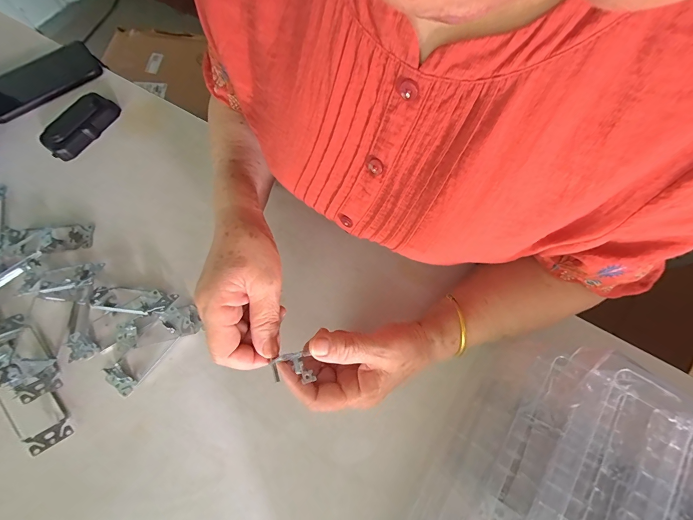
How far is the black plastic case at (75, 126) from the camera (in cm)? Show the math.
Edge pixels: (51, 154), (112, 100)
Actual span ≈ 11.7 cm
Span in pixels = √((112 − 51)² + (154 − 100)²) = 81 px
Focal length ≈ 300 px
Distance = focal length × actual span ÷ span in pixels = 300 × 11.7 ÷ 81 = 43.3 cm
